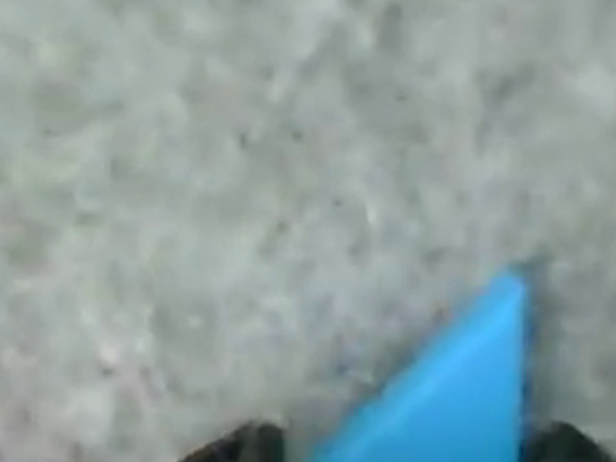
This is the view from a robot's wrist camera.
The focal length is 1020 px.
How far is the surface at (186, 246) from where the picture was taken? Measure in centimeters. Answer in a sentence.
The distance from the camera to the surface at (186, 246) is 12.4 cm.

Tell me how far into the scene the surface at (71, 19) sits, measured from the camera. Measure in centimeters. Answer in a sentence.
The distance between the lens and the surface at (71, 19) is 11.8 cm.

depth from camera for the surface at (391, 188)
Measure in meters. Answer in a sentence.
In this image, the depth of the surface at (391, 188) is roughly 0.124 m.

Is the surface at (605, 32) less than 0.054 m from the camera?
no

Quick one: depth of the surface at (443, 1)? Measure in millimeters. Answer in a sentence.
The camera sees the surface at (443, 1) at a depth of 120 mm.

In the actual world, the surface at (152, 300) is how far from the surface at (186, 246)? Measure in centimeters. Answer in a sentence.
The surface at (186, 246) lies at a distance from the surface at (152, 300) of about 0.8 cm.

